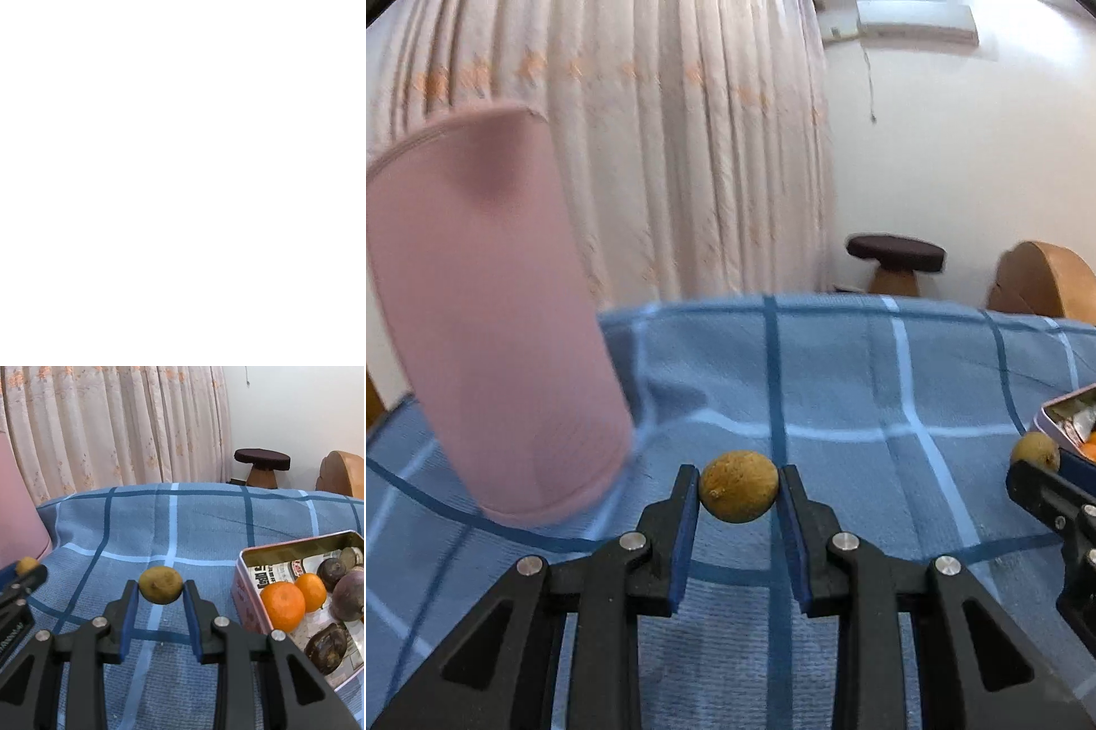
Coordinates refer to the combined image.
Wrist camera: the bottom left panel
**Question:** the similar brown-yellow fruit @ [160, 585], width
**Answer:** Roughly 0.028 metres.

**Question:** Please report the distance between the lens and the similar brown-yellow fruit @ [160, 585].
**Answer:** It's roughly 0.115 metres from the lens.

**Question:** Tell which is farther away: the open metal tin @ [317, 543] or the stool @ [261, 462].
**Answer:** That would be the stool.

